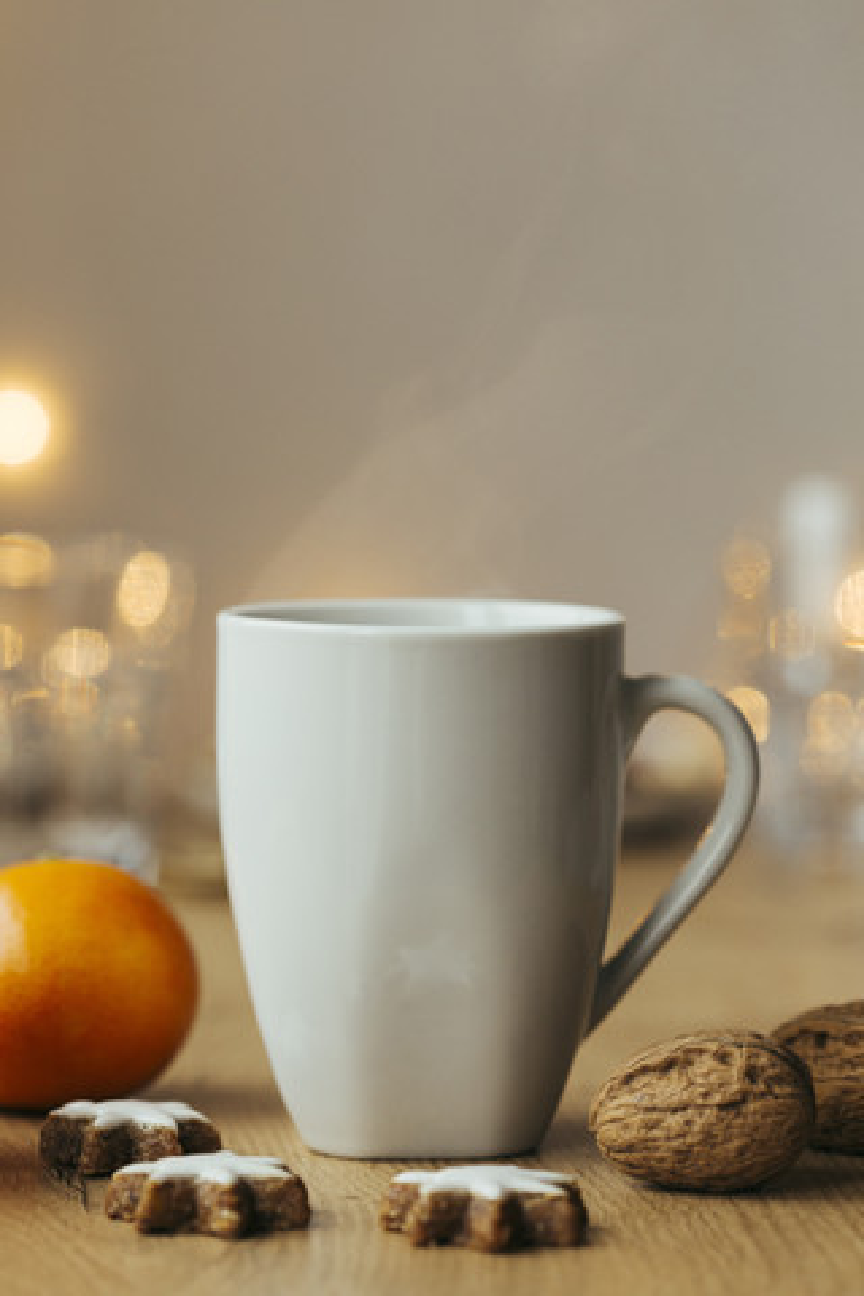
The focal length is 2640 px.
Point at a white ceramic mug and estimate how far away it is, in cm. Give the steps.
Position in the image: (436, 854)
Edge pixels: (414, 1156), (457, 600)
Size in pixels = √((457 − 414)² + (1156 − 600)²) = 558 px
True size ≈ 10.7 cm
Depth = focal length × true size ÷ size in pixels = 2640 × 10.7 ÷ 558 = 50.6 cm
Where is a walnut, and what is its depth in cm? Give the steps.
Position in the image: (706, 1113)
Edge pixels: (592, 1127), (814, 1100)
Size in pixels = √((814 − 592)² + (1127 − 1100)²) = 224 px
True size ≈ 4.1 cm
Depth = focal length × true size ÷ size in pixels = 2640 × 4.1 ÷ 224 = 48.3 cm
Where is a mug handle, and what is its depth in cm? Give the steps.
Position in the image: (711, 838)
Edge pixels: (589, 1030), (711, 689)
Size in pixels = √((711 − 589)² + (1030 − 689)²) = 362 px
True size ≈ 7.2 cm
Depth = focal length × true size ÷ size in pixels = 2640 × 7.2 ÷ 362 = 52.5 cm
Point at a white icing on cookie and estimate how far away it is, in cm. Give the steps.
Position in the image: (211, 1167)
Edge pixels: (114, 1175), (287, 1167)
Size in pixels = √((287 − 114)² + (1175 − 1167)²) = 173 px
True size ≈ 3.1 cm
Depth = focal length × true size ÷ size in pixels = 2640 × 3.1 ÷ 173 = 47.3 cm
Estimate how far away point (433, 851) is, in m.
0.499
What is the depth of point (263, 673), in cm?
50.4
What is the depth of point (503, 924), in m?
0.505
